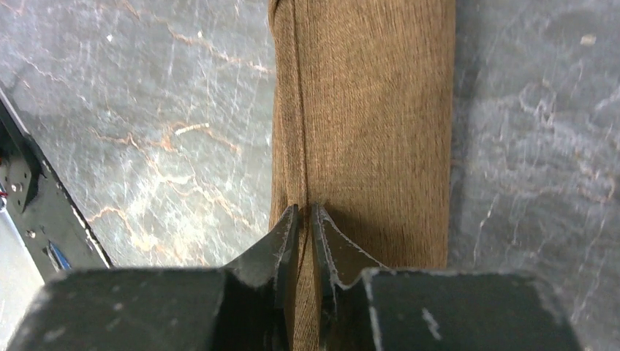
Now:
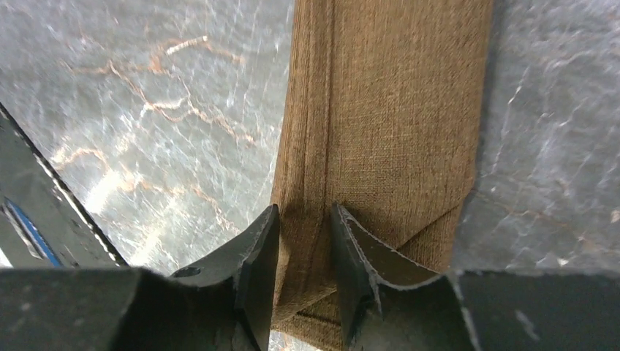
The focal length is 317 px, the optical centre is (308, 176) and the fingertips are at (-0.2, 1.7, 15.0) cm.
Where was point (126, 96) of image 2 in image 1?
[142, 167]
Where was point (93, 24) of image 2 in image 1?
[116, 100]
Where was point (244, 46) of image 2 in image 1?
[240, 137]
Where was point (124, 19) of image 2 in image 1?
[141, 99]
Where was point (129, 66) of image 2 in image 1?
[145, 141]
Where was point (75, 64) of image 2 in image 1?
[103, 133]
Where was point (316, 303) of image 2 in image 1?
out of view
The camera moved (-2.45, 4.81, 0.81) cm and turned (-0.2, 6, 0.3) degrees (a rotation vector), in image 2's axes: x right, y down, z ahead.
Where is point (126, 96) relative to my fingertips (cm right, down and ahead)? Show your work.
Match in image 1: (142, 167)
Lens distortion: small
With the camera's turn undone = (142, 167) rotated by (0.2, -6, -0.3) degrees = (97, 166)
Shift in y = 166 - 96 = 70 px
Pixels from centre = 166 - 176 = -10 px
Depth = (focal length · move down - pixels from centre · move ahead) / shift = (317 · 4.81 - (-10) · 0.81) / 70 = (1524.77 - (-8.1)) / 70 = 1532.87 / 70 = 21.9 cm
Right of the camera = (x - centre x) · depth / focal length = (126 - 308) · 21.9 / 317 = -12.6 cm
Down from the camera = (y - centre y) · depth / focal length = (96 - 176) · 21.9 / 317 = -5.5 cm
Offset = (right, down, depth) - fingertips = (-12.6, -5.5, 21.9) - (-0.2, 1.7, 15.0) = (-12.4, -7.2, 6.9) cm
Between the fingers? no
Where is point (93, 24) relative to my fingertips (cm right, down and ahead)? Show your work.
Match in image 1: (116, 100)
Lens distortion: small
With the camera's turn undone = (116, 100) rotated by (0.2, -6, -0.3) degrees = (67, 94)
Shift in y = 94 - 24 = 70 px
Pixels from centre = 94 - 176 = -82 px
Depth = (focal length · move down - pixels from centre · move ahead) / shift = (317 · 4.81 - (-82) · 0.81) / 70 = (1524.77 - (-66.42)) / 70 = 1591.19 / 70 = 22.7 cm
Right of the camera ≈ -15.6 cm
Down from the camera ≈ -11.0 cm
Offset = (right, down, depth) - fingertips = (-15.6, -11.0, 22.7) - (-0.2, 1.7, 15.0) = (-15.4, -12.7, 7.7) cm
Between the fingers? no
